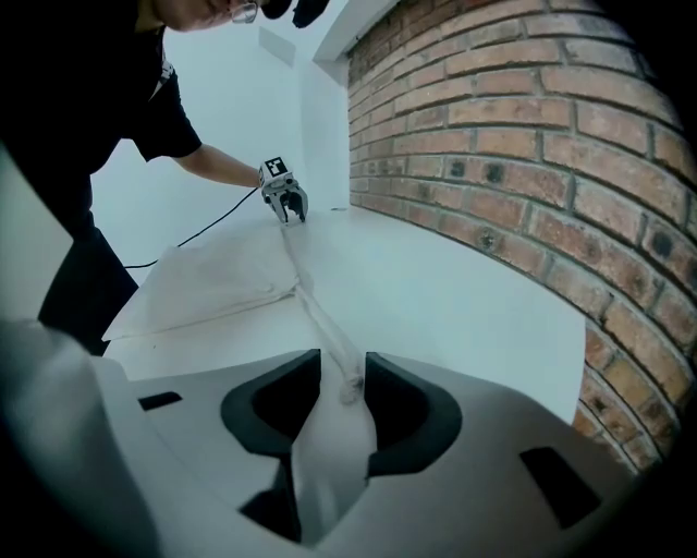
Between the point at (367,405) and the point at (479,291), the object deeper in the scene is the point at (479,291).
The range offset of the point at (375,262) beyond the point at (334,292) is 61 mm.
The distance between the lens and the point at (281,181) is 407 mm.
